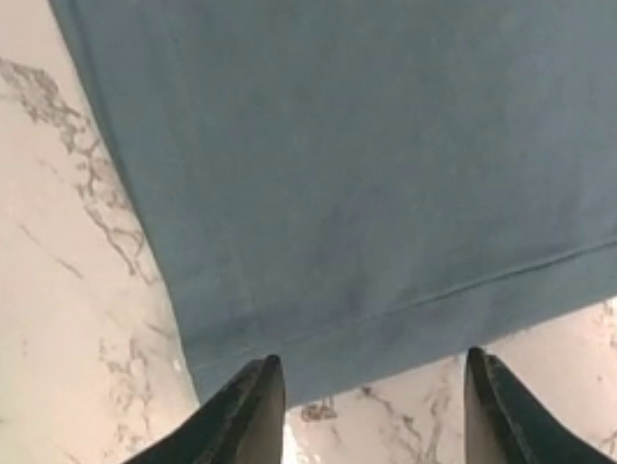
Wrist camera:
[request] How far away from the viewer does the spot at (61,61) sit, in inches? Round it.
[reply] 10 in
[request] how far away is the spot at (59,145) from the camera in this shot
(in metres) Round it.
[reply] 0.25 m
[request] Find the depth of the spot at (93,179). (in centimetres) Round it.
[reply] 25 cm
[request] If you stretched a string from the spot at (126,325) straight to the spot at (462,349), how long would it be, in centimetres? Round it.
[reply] 10 cm
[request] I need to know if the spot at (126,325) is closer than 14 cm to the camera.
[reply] no
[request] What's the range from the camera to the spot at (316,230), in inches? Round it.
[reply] 10 in
